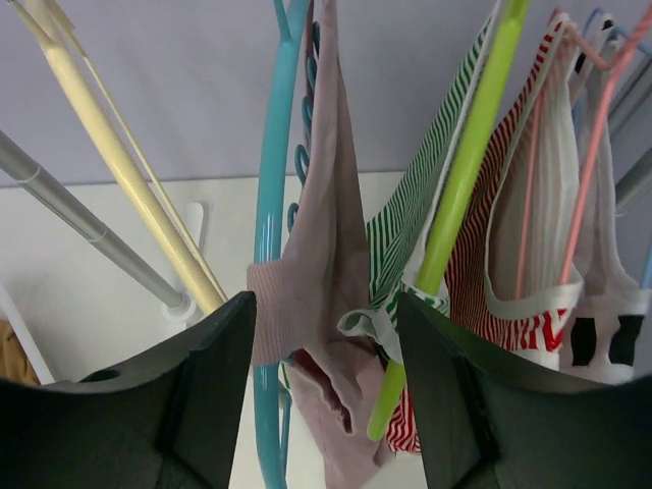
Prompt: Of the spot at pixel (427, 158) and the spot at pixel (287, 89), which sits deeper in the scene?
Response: the spot at pixel (427, 158)

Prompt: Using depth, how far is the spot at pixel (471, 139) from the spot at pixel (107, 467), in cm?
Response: 18.6 centimetres

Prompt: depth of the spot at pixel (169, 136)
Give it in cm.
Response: 63.1 centimetres

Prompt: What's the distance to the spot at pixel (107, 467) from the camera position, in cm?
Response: 5.6 centimetres

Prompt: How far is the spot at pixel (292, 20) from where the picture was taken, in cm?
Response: 20.1 centimetres

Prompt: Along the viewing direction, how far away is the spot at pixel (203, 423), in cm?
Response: 8.7 centimetres

